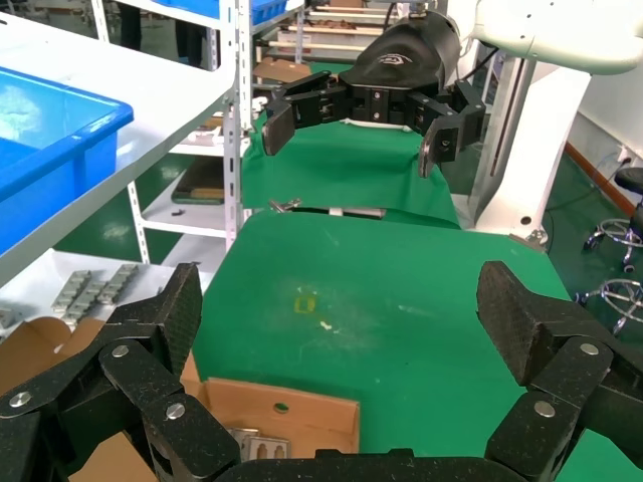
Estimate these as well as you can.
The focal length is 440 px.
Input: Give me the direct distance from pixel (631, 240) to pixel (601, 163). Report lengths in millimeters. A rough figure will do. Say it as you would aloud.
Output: One thousand fifty-five millimetres.
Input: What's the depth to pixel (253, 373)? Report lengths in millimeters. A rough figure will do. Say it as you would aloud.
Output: Five hundred sixty-eight millimetres.
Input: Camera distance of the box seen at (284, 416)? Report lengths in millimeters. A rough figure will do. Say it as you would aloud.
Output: Five hundred two millimetres.
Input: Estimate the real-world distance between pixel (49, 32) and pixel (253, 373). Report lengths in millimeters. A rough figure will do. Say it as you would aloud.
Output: Six hundred eleven millimetres.
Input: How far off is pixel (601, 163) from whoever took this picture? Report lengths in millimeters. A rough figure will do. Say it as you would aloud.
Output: Three thousand one hundred ninety millimetres.
